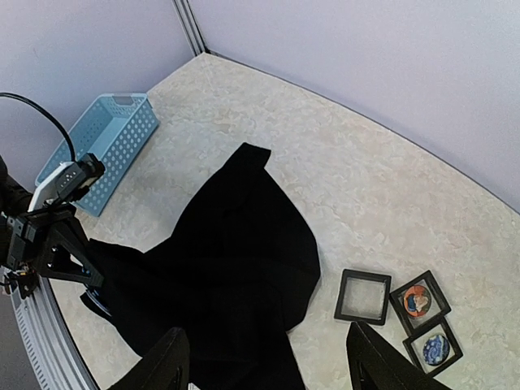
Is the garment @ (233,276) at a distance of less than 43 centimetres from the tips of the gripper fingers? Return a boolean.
true
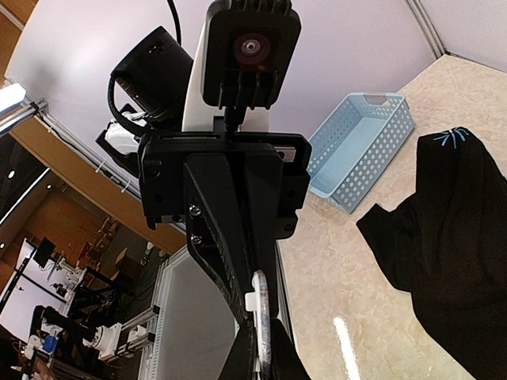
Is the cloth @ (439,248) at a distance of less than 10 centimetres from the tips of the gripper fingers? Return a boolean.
false
